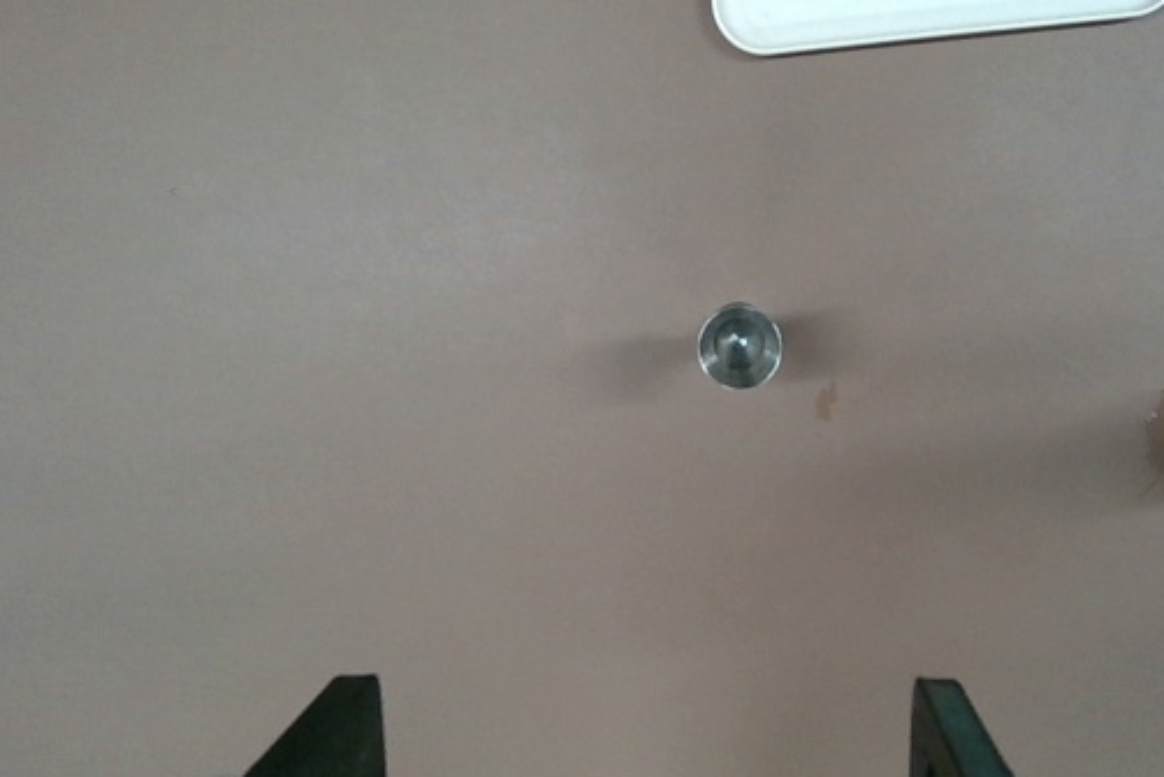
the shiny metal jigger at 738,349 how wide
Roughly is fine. around 6 cm
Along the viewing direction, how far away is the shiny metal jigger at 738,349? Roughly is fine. around 62 cm
